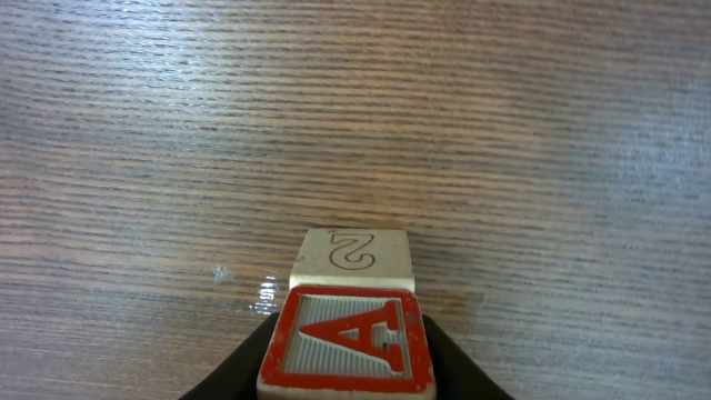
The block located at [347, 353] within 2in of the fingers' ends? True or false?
True
